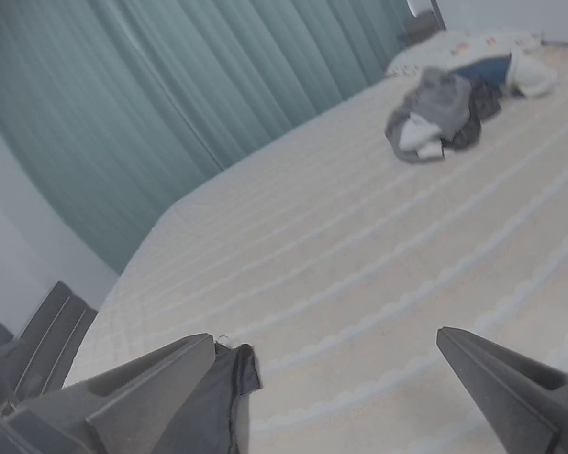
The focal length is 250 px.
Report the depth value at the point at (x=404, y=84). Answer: Somewhere near 90.3 cm.
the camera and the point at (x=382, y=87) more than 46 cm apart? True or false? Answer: True
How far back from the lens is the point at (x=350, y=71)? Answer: The depth is 141.3 cm.
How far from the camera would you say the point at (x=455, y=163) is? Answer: About 38.6 cm.
